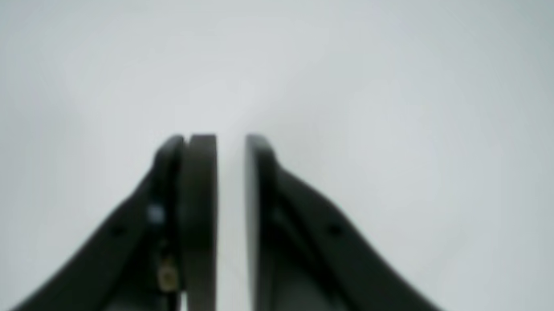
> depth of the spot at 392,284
roughly 2.8 in
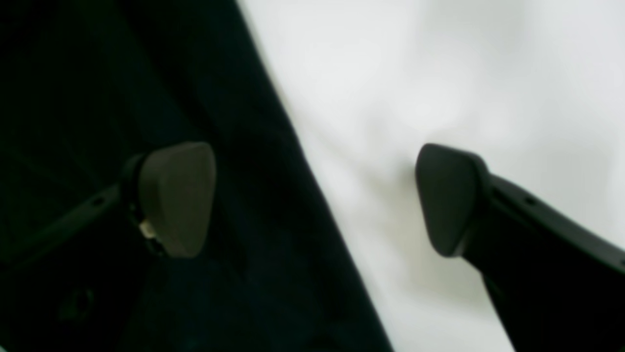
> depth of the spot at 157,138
roughly 5.5 in
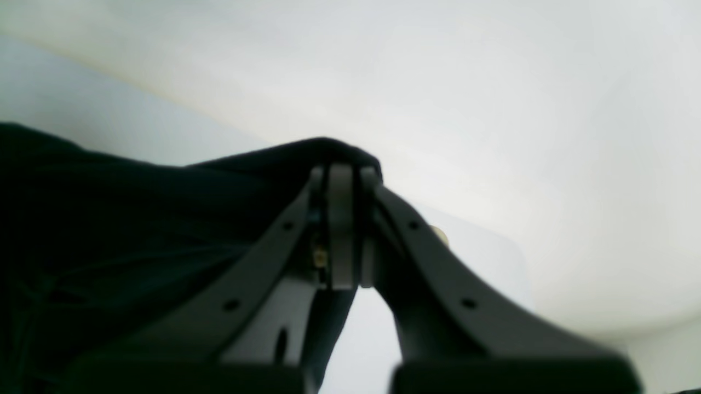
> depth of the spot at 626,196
roughly 21.0 in
